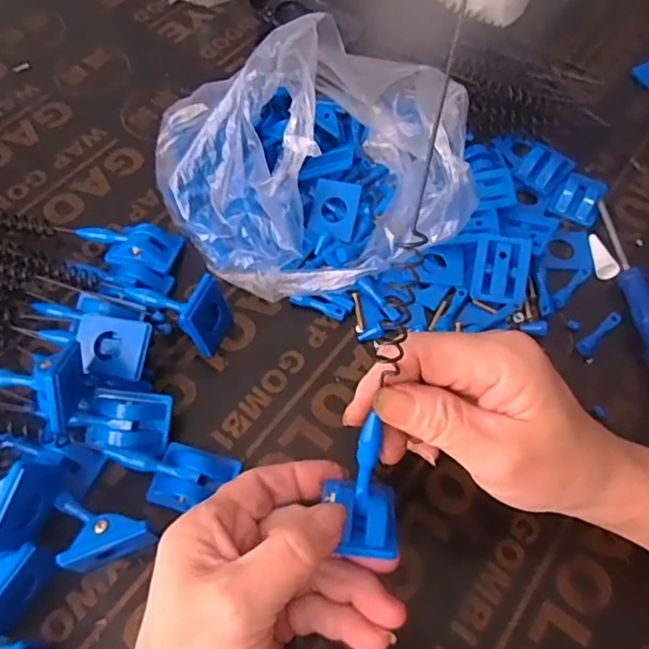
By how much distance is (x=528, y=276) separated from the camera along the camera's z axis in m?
0.40

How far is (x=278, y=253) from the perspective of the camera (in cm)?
39.8

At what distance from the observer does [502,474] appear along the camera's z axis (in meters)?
0.24

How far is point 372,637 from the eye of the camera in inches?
9.84

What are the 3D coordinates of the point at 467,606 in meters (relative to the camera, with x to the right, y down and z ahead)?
(0.073, 0.144, 0.308)

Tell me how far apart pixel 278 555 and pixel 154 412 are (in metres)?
0.14

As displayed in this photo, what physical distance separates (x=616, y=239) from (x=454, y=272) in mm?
115

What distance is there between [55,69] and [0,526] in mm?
389

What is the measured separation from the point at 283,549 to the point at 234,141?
248 mm

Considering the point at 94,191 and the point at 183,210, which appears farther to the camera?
the point at 94,191

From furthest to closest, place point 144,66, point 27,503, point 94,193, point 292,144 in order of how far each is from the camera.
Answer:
point 144,66 → point 94,193 → point 292,144 → point 27,503

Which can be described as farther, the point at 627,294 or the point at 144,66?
the point at 144,66

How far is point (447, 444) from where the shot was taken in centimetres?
24.8

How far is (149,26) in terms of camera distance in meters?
0.54

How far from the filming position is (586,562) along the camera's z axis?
0.32 meters

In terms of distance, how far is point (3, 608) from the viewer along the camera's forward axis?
0.29m

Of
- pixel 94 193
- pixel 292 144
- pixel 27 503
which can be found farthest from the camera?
pixel 94 193

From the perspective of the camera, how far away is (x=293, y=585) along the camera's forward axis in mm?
233

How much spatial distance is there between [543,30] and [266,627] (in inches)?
21.21

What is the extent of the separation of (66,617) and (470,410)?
8.99 inches

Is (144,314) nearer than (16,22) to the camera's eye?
Yes

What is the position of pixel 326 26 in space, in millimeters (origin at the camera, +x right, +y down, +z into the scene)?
(2, -191, 381)

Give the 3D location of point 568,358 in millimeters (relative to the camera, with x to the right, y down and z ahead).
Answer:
(155, 21, 377)
